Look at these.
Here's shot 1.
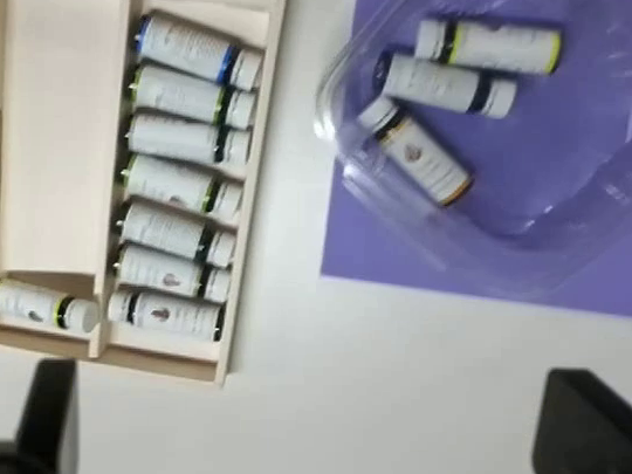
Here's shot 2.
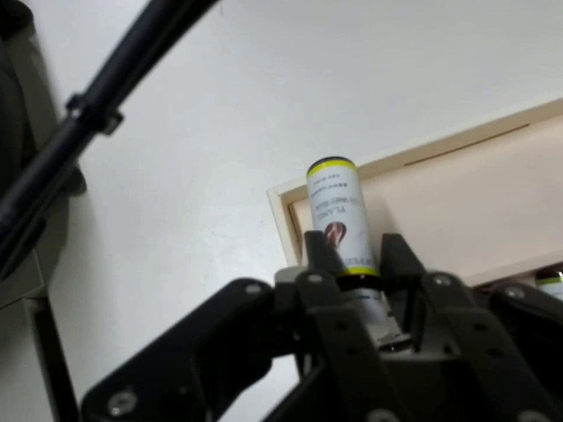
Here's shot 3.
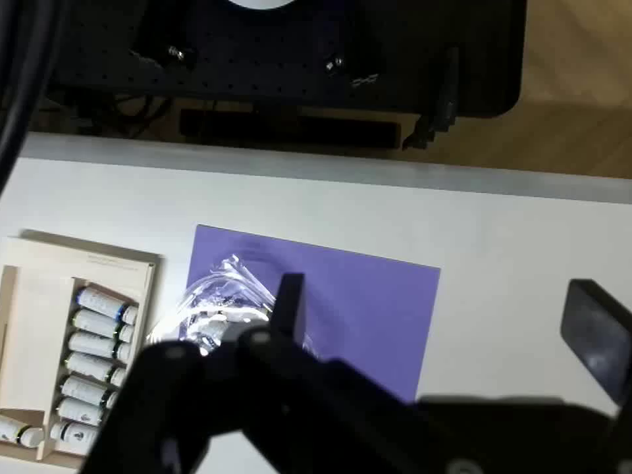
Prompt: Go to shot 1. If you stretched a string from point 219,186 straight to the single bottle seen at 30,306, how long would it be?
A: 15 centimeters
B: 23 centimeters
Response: A

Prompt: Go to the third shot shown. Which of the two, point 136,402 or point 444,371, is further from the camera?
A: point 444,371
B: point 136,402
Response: A

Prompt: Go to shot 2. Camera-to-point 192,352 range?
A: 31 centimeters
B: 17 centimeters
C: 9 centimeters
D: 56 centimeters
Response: C

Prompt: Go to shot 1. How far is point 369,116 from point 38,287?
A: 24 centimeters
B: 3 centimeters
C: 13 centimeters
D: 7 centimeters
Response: A

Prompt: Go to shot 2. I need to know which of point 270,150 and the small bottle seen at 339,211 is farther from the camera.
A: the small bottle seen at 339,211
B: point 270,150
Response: B

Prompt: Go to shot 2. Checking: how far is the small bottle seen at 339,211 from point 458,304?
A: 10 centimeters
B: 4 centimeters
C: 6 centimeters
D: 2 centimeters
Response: C

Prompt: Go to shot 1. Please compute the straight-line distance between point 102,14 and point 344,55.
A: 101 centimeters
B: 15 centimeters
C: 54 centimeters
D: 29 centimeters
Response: B

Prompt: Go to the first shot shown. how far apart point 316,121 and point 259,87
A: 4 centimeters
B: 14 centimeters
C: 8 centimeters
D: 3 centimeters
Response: A

